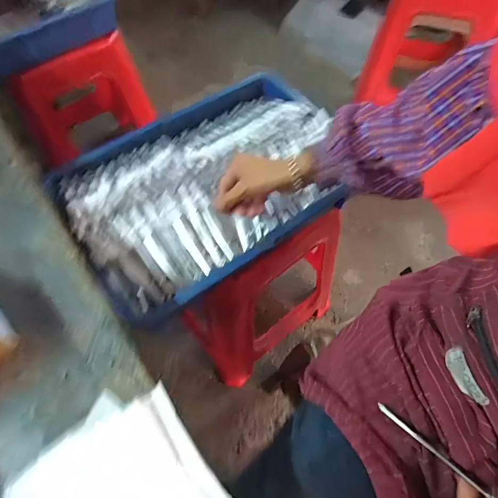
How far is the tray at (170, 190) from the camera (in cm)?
49.9
